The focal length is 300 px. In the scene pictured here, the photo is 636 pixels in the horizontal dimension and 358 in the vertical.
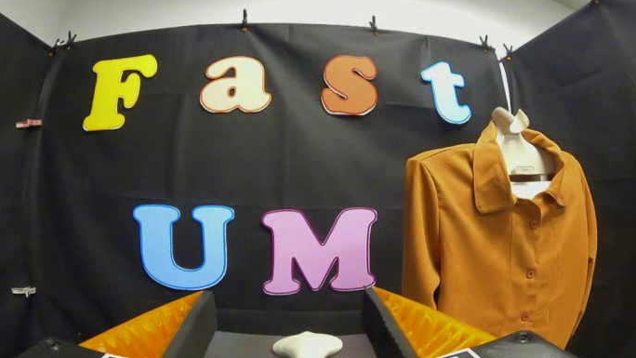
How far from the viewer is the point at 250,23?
97.9cm

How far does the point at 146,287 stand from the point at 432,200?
91.6 centimetres

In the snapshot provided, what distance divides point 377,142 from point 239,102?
47.4cm

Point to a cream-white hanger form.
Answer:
(521, 155)

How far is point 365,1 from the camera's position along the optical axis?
1.11 meters

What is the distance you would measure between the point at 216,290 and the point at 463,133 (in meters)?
1.06

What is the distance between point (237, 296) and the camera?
0.86 metres

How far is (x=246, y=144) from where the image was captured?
0.93m

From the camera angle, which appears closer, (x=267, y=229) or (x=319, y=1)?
(x=267, y=229)

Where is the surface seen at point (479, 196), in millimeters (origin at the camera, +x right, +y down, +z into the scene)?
(245, 33, 417)

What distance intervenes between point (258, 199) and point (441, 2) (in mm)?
1369

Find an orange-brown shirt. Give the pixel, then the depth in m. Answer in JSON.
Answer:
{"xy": [497, 237], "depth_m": 0.412}

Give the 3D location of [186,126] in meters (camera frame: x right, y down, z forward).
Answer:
(-0.420, -0.190, 0.899)

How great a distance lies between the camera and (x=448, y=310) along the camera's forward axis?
38.6 centimetres

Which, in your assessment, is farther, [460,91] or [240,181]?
[460,91]

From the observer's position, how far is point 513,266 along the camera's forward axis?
0.41 m

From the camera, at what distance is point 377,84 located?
1013 mm

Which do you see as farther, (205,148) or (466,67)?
(466,67)

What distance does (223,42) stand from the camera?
0.95 m
